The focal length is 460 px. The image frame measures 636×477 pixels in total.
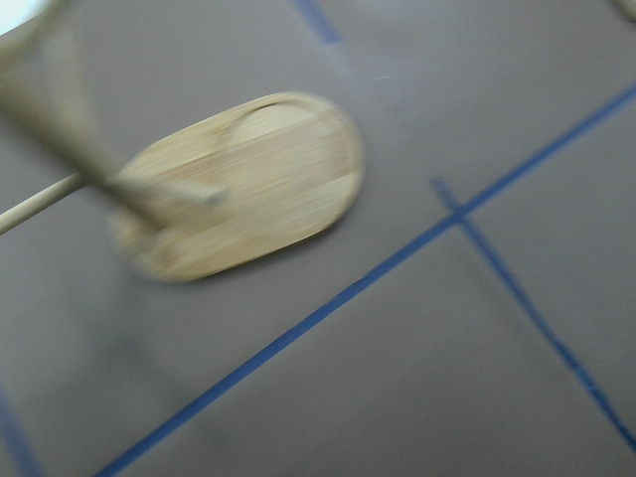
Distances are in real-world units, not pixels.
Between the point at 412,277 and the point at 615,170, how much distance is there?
213 millimetres

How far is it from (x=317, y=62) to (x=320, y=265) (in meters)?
0.196

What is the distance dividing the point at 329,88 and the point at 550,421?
0.345m

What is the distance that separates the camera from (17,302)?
39.2 cm

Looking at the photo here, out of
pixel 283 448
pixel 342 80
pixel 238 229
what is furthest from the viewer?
pixel 342 80

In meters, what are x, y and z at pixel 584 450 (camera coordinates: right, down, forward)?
(0.214, 0.168, 0.369)

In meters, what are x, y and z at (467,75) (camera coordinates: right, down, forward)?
(0.141, -0.158, 0.438)

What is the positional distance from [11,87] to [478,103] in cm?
36.9

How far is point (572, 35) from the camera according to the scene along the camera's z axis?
447 millimetres

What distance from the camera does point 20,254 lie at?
0.401 metres

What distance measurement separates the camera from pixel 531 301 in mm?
394

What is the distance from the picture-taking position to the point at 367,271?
400 millimetres

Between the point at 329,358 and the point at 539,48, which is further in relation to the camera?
the point at 539,48

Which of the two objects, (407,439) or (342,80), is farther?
(342,80)

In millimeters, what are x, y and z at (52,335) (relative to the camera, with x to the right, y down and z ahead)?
(-224, 79, 388)

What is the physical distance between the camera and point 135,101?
0.432m

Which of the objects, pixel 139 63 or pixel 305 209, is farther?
pixel 139 63

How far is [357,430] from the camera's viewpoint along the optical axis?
0.372m

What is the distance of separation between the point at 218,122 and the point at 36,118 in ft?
0.641

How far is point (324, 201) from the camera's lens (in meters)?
0.407

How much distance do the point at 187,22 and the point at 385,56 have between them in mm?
195

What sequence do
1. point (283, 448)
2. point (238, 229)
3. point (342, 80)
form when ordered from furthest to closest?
point (342, 80), point (238, 229), point (283, 448)

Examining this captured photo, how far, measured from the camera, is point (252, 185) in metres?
0.408
